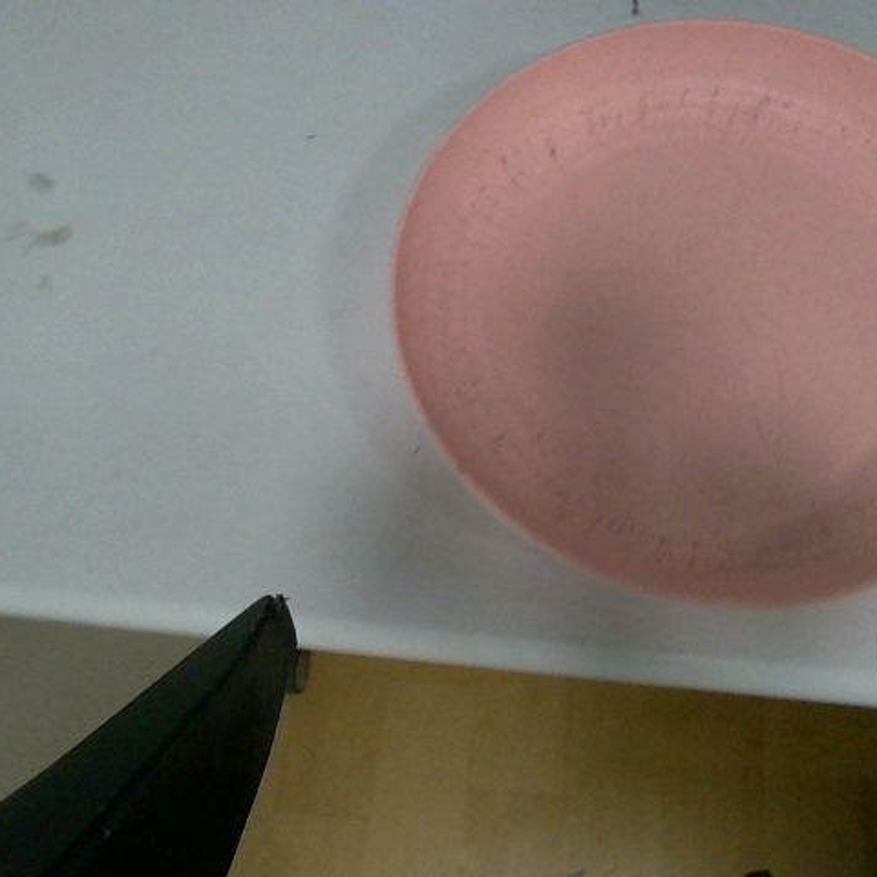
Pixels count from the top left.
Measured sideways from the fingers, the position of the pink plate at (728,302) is 74 mm to the right.
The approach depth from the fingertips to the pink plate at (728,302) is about 186 mm.
